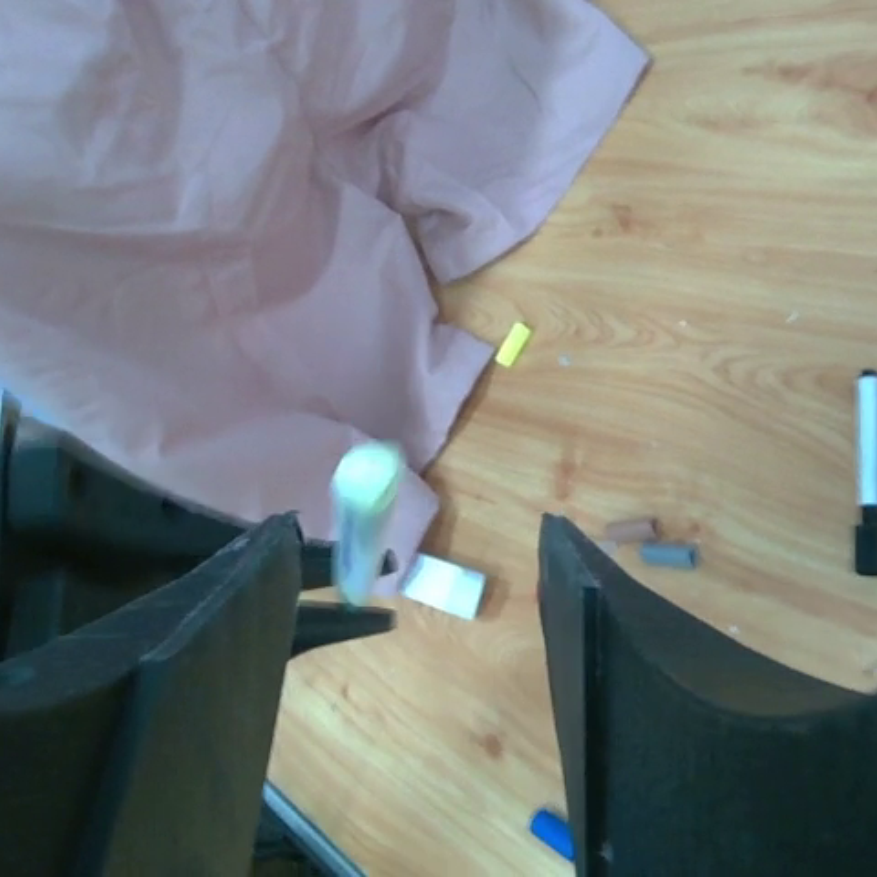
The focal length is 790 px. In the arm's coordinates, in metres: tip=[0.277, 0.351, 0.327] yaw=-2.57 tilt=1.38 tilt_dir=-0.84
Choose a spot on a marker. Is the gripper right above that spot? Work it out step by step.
Marker: at (868, 388)
Where the gripper would land: (838, 703)
Gap right in the image ≈ 0.048 m
Gap up in the image ≈ 0.146 m
Image right, in the arm's axes = (cos(yaw), sin(yaw)) = (cos(-2.57), sin(-2.57)) = (-0.841, -0.541)
Image up, in the arm's axes = (-sin(yaw), cos(yaw)) = (0.541, -0.841)
Move = gap right × image right + gap up × image up = 0.048 × (-0.841, -0.541) + 0.146 × (0.541, -0.841) = (0.039, -0.149) m
New position = tip + move = (0.277, 0.351) + (0.039, -0.149) = (0.316, 0.202) m
Distance to move = √(0.039² + (-0.149)²) = 0.154 m
Lined up (within 0.02 m)? 0.154 ≥ 0.02, so no
